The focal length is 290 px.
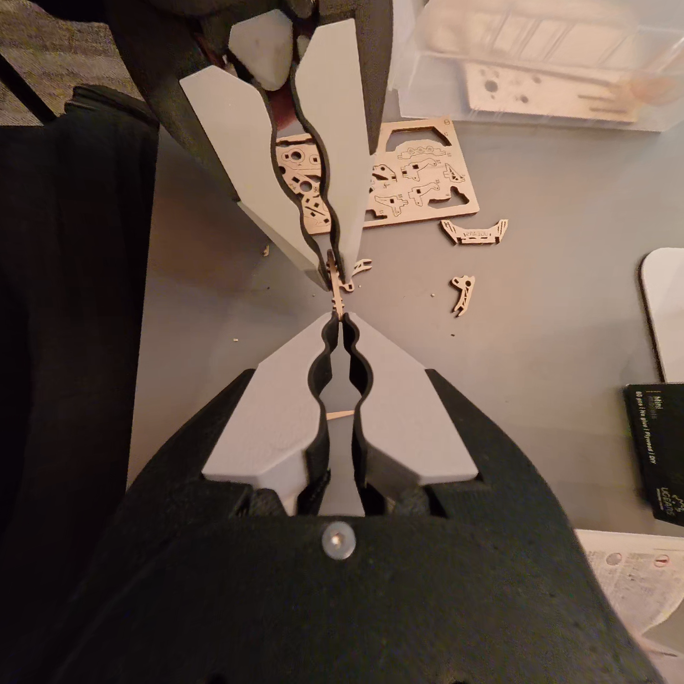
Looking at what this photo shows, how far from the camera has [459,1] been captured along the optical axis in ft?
0.55

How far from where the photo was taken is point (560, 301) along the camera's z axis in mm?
234

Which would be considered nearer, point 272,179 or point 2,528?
point 272,179

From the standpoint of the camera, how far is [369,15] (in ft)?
0.32

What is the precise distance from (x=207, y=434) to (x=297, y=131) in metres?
0.25

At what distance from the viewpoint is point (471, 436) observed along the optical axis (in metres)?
0.07

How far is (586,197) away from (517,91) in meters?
0.11

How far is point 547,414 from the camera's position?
0.21 meters

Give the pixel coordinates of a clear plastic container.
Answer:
(537, 63)

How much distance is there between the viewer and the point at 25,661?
6.42 inches

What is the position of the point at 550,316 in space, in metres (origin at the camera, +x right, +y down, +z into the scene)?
(0.167, -0.020, 0.230)

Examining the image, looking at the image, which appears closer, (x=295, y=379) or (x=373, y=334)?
(x=295, y=379)

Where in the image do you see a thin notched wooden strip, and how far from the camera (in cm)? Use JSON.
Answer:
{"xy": [336, 292], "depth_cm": 15.8}

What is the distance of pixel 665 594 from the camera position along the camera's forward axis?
0.17 m

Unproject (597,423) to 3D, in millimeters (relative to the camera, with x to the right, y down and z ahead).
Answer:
(194, 62, 218)

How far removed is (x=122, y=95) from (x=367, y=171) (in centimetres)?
53.6

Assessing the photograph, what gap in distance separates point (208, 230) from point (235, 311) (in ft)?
0.21

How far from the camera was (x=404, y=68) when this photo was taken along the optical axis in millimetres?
205

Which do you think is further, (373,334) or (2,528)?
(2,528)
